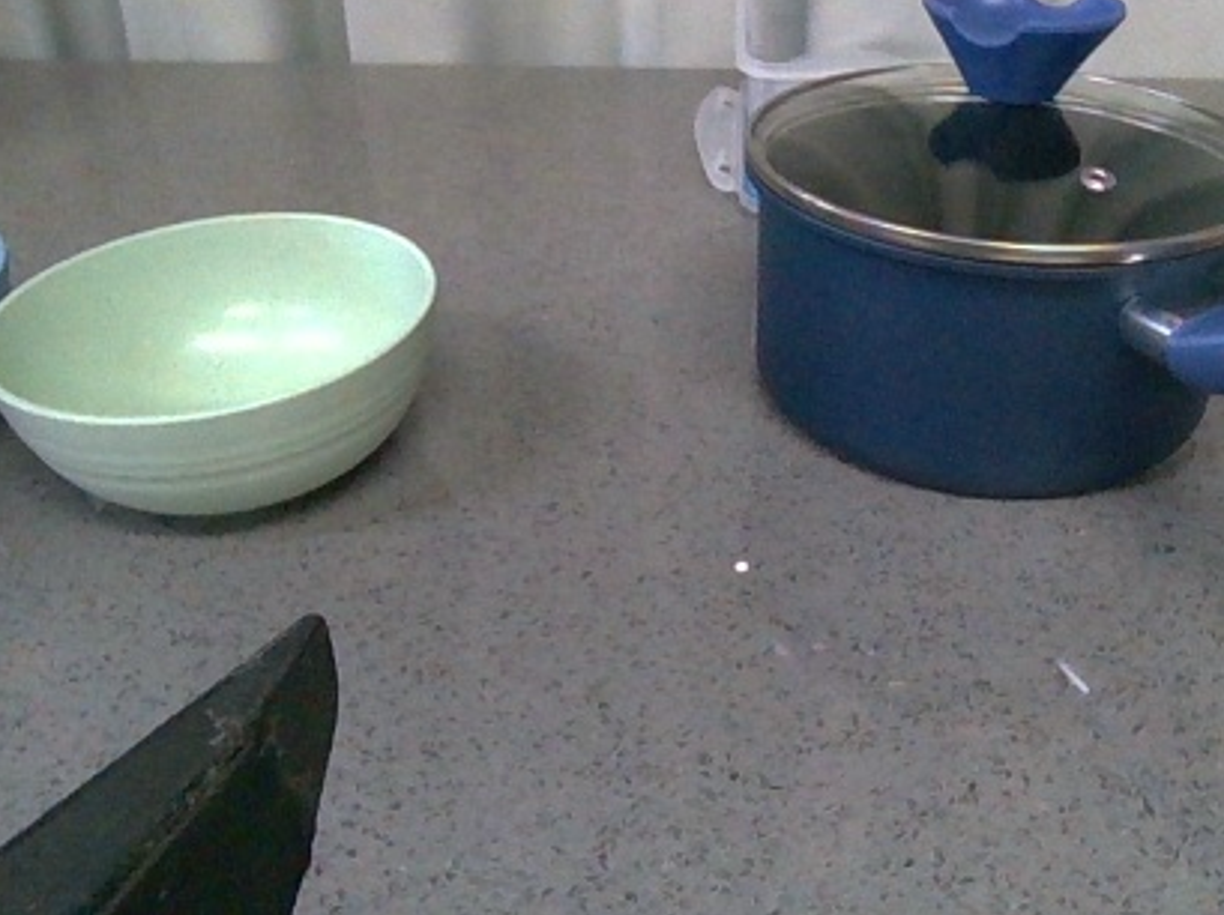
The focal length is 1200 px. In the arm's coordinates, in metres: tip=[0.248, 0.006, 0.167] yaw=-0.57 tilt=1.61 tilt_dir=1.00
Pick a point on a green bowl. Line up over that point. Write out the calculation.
Green bowl: pixel (207, 366)
Where the gripper would land: below the image
Offset right in the image: about -0.192 m
Offset up in the image: about 0.301 m
Image right, in the arm's axes = (cos(yaw), sin(yaw)) = (cos(-0.57), sin(-0.57)) = (0.842, -0.540)
Image up, in the arm's axes = (-sin(yaw), cos(yaw)) = (0.540, 0.842)
Move = offset right * image right + offset up * image up = -0.192 * (0.842, -0.540) + 0.301 * (0.540, 0.842) = (0.001, 0.357) m
New position = tip + move = (0.248, 0.006) + (0.001, 0.357) = (0.249, 0.363) m
Distance to move = sqrt(0.001^2 + 0.357^2) = 0.357 m
Lined up before moving (within 0.02 m)? 0.357 >= 0.02, so no
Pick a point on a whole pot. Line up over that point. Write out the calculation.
Whole pot: pixel (998, 309)
Where the gripper would land: below the image
Offset right in the image: about 0.072 m
Offset up in the image: about 0.231 m
Image right, in the arm's axes = (cos(yaw), sin(yaw)) = (cos(-0.57), sin(-0.57)) = (0.842, -0.540)
Image up, in the arm's axes = (-sin(yaw), cos(yaw)) = (0.540, 0.842)
Move = offset right * image right + offset up * image up = 0.072 * (0.842, -0.540) + 0.231 * (0.540, 0.842) = (0.185, 0.156) m
New position = tip + move = (0.248, 0.006) + (0.185, 0.156) = (0.433, 0.162) m
Distance to move = sqrt(0.185^2 + 0.156^2) = 0.242 m
Lined up before moving (within 0.02 m)? 0.242 >= 0.02, so no
